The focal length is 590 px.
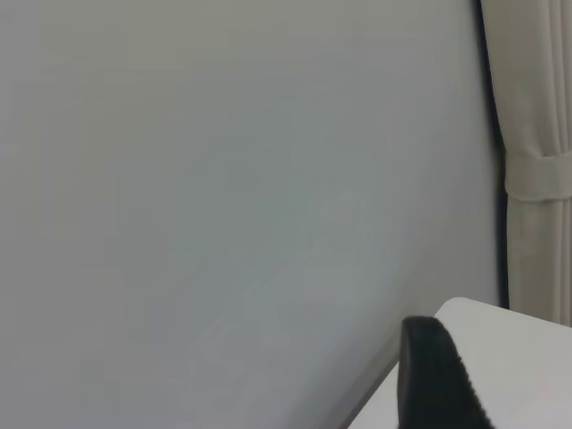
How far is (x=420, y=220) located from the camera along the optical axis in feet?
3.220

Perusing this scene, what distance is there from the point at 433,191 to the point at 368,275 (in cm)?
23.2

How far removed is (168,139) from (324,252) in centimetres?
30.1

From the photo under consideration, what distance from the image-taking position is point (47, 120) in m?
0.431

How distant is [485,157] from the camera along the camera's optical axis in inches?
46.72

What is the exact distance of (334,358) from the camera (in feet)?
2.683

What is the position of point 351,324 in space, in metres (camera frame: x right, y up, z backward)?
(0.093, -0.157, -0.841)

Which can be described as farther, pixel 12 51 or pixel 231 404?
pixel 231 404

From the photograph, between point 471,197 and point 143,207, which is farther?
point 471,197

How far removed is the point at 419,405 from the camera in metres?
0.089

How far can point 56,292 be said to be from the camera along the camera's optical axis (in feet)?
1.499

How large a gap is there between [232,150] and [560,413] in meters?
0.564

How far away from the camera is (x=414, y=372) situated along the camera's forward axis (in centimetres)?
10.0

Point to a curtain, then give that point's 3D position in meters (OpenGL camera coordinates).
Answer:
[546, 163], at (0.532, 0.104, -1.214)

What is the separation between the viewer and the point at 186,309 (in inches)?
22.45

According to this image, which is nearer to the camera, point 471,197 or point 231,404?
point 231,404

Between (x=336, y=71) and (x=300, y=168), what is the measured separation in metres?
0.131

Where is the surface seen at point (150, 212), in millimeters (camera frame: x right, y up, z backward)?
(-117, 2, -516)
